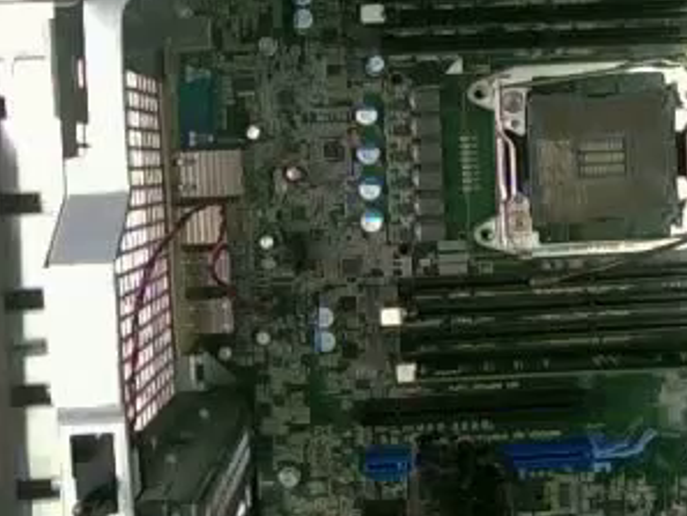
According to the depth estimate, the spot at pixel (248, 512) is 35.9 centimeters from the camera.
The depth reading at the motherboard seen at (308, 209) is 35.9 centimeters.
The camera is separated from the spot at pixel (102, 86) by 22.4 centimeters.
